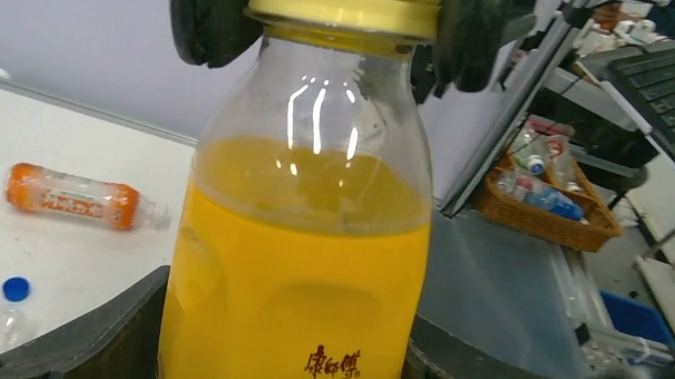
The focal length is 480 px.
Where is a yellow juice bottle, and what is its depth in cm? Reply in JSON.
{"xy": [303, 319], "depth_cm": 8.1}
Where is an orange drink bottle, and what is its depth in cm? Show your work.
Location: (70, 196)
Endpoints: (5, 183), (168, 218)
Size in pixels = sqrt((168 - 5)**2 + (218 - 183)**2) = 167 px
Actual size ~ 22.8 cm
Depth = focal length * actual size / size in pixels = 480 * 22.8 / 167 = 65.5 cm
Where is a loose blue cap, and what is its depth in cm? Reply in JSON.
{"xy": [15, 288], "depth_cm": 60.3}
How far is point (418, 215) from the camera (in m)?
0.086
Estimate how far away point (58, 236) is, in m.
0.681
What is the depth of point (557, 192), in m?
0.954
